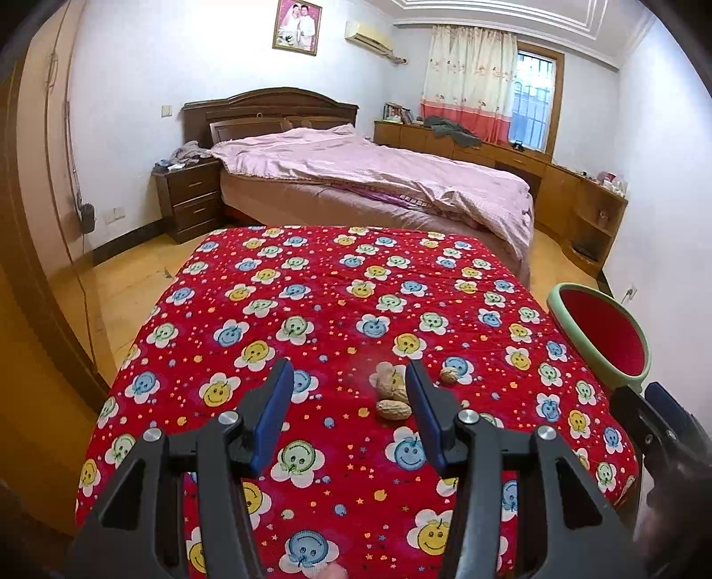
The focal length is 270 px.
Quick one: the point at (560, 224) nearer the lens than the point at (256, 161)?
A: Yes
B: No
B
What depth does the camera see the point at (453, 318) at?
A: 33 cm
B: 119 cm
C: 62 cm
A
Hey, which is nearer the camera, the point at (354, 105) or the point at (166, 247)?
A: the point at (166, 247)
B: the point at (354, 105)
A
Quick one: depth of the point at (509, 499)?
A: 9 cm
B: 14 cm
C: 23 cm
B
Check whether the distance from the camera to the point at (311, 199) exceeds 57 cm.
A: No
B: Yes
B
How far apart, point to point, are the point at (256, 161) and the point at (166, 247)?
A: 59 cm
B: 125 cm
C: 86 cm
C
